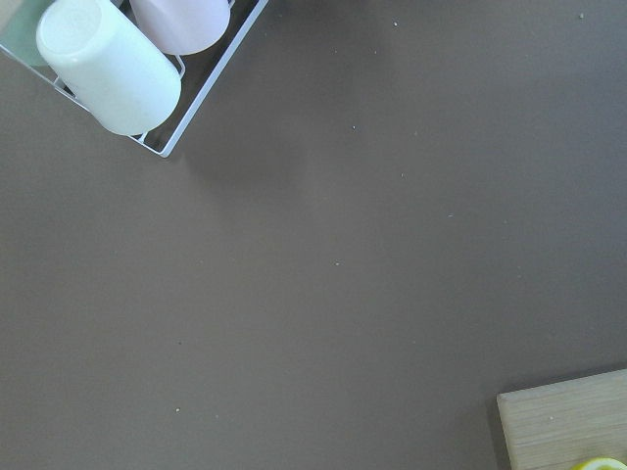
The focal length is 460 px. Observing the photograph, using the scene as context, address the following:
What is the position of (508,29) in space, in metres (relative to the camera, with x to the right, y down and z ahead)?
(0.190, -0.203, 0.443)

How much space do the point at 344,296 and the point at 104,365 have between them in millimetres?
239

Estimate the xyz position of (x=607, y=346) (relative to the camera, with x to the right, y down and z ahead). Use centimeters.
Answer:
(27.1, 10.0, 41.9)

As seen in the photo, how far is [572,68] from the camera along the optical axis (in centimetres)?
43.8

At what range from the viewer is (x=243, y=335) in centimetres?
43.3

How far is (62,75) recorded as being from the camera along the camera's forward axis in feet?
0.99

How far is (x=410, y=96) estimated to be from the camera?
1.452 ft

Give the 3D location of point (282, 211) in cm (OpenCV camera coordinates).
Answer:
(-3.0, -2.5, 44.0)

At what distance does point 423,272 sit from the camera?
43.1 cm

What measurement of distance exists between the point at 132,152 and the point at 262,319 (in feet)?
0.68

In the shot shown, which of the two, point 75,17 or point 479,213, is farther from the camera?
point 479,213

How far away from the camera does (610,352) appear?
0.42 meters

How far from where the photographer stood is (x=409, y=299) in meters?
0.43

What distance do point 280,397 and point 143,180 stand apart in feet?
0.81

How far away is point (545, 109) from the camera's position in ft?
1.43

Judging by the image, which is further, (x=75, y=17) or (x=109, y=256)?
(x=109, y=256)

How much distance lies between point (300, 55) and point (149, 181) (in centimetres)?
19.4

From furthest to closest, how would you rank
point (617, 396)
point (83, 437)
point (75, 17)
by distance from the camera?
point (83, 437)
point (617, 396)
point (75, 17)

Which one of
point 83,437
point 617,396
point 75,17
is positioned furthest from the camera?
point 83,437

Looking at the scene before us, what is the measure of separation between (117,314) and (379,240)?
0.860 ft

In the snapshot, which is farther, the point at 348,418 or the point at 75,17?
the point at 348,418

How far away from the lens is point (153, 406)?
43.1cm

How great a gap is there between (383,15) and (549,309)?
325mm
